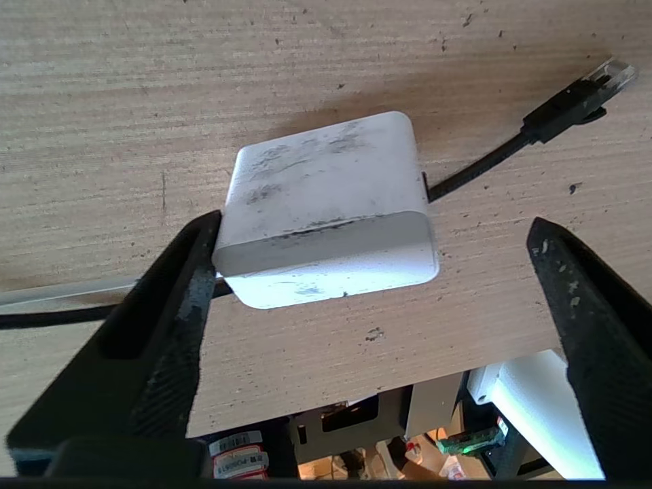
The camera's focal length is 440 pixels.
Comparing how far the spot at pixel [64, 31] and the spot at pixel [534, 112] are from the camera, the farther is the spot at pixel [534, 112].
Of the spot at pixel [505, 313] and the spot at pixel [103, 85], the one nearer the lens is the spot at pixel [103, 85].
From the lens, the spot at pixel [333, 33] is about 131 mm away.
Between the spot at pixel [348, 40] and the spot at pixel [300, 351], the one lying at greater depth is the spot at pixel [300, 351].
